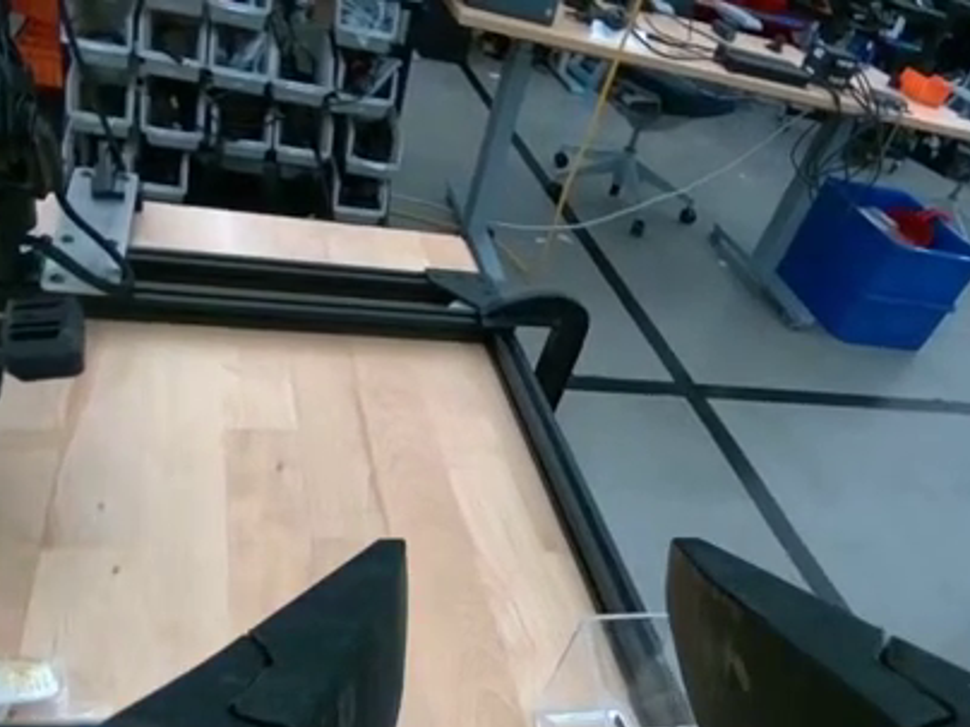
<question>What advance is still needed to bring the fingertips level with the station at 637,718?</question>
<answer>Approximately 23.0 centimetres.</answer>
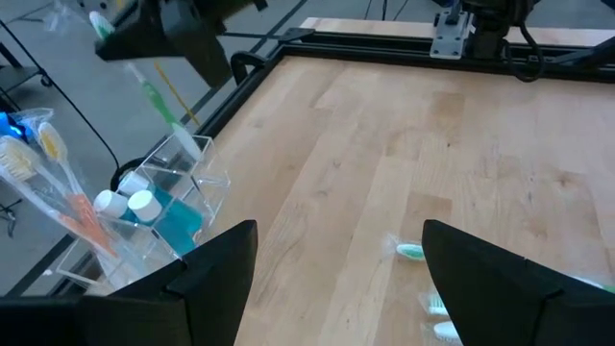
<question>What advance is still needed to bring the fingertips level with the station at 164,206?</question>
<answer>Approximately 18.0 centimetres.</answer>
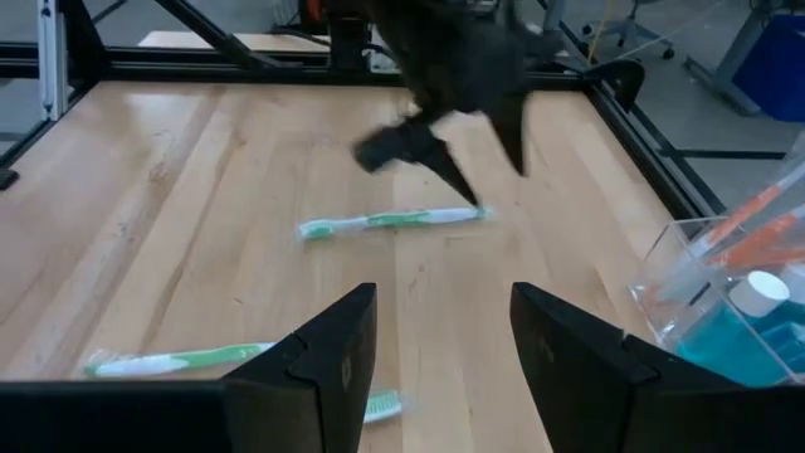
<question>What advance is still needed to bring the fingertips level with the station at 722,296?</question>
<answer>Approximately 13.9 centimetres.</answer>
